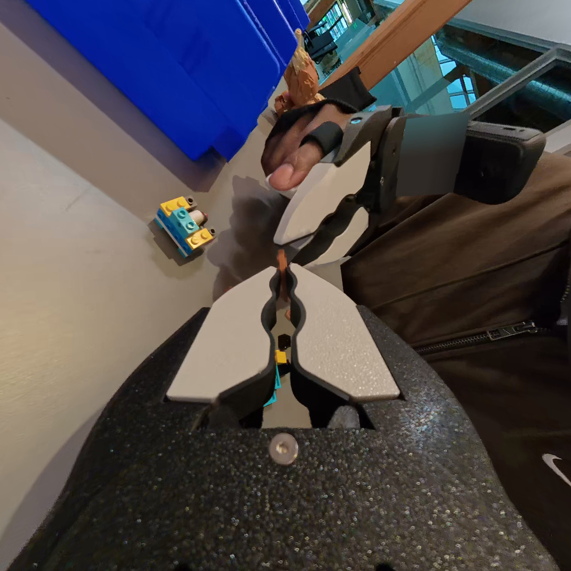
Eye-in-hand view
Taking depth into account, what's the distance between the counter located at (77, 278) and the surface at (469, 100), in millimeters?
roughly 5885 mm
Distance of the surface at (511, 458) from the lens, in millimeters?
roughly 204 mm
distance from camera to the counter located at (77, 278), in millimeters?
roughly 114 mm
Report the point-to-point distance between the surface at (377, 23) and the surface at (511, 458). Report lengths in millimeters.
roughly 7097 mm
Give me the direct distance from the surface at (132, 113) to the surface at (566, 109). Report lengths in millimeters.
roughly 3948 mm
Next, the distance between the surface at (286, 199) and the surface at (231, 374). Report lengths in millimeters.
roughly 296 mm
